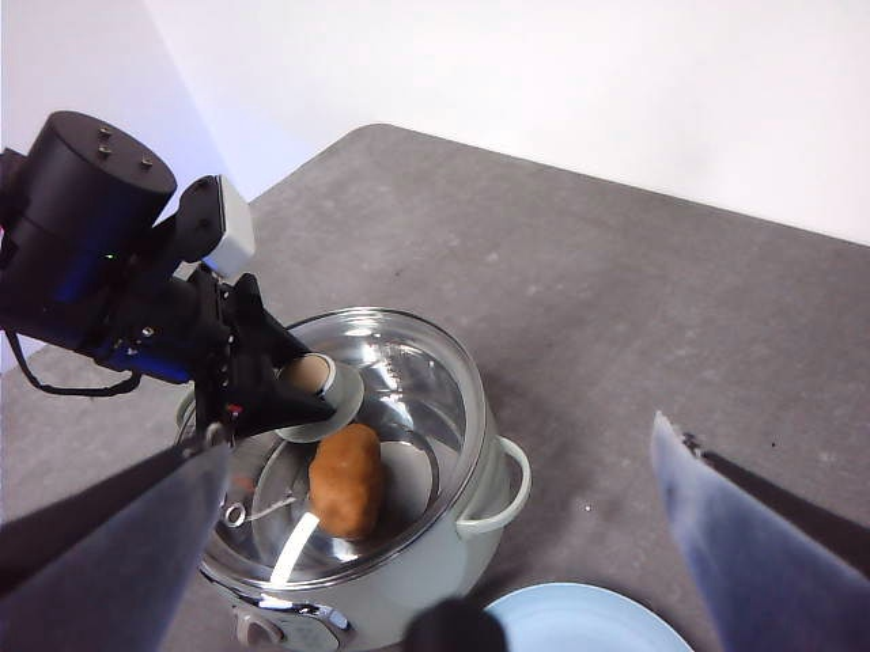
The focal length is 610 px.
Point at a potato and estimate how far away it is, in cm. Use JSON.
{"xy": [347, 478], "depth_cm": 46.0}
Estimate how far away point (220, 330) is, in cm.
36.2
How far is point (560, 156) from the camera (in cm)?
87.1
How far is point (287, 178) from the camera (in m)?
0.995
